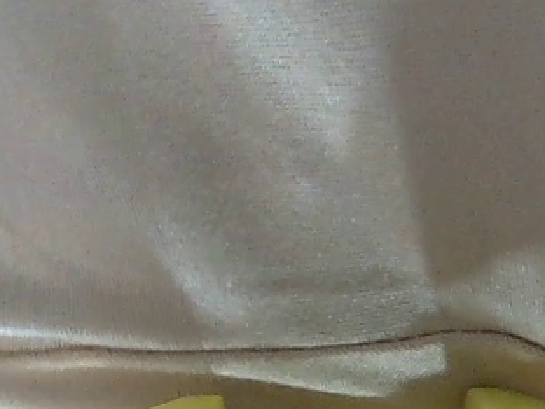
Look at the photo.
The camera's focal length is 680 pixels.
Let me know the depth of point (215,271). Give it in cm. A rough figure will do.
around 9 centimetres
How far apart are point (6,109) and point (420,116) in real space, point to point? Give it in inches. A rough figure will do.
around 2 inches
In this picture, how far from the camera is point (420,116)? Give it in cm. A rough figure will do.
around 8 centimetres
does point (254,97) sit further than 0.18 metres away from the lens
no
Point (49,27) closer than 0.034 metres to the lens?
no
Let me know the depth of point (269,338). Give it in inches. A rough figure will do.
around 4 inches
